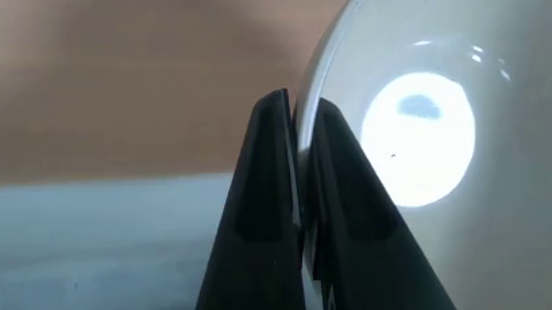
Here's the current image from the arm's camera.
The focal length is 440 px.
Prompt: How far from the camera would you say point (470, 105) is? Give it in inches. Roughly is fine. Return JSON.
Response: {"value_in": 6}

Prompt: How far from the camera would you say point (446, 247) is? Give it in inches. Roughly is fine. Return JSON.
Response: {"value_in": 6}

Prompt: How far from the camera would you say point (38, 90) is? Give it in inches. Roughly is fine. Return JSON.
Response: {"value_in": 7}

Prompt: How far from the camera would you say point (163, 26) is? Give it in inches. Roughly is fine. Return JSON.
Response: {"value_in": 8}

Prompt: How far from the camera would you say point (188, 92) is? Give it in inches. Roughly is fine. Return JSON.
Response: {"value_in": 8}

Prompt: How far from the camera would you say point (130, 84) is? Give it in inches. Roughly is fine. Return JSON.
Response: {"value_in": 8}

